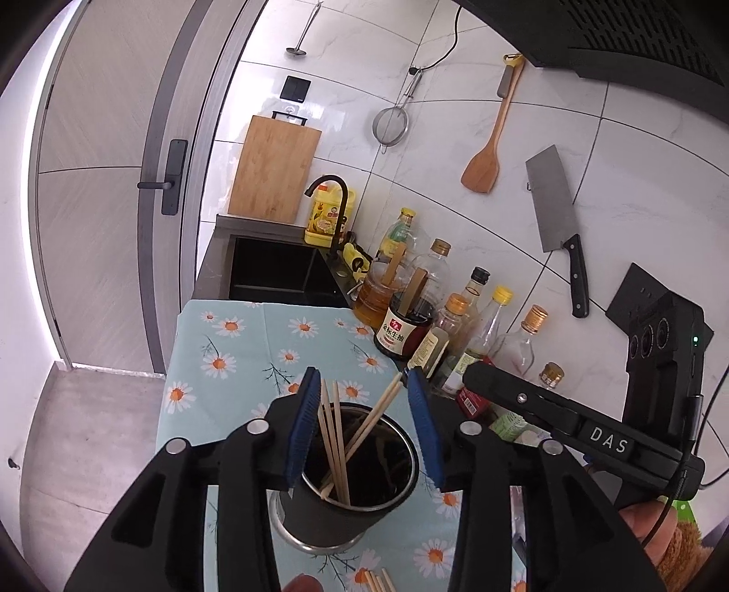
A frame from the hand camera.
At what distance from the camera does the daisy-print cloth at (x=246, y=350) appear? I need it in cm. 46
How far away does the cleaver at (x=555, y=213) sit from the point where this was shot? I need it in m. 0.37
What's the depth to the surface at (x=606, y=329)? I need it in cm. 30
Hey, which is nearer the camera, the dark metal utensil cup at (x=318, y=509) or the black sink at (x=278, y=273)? dark metal utensil cup
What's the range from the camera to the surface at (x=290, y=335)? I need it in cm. 54
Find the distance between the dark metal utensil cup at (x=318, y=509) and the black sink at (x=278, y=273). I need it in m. 0.93
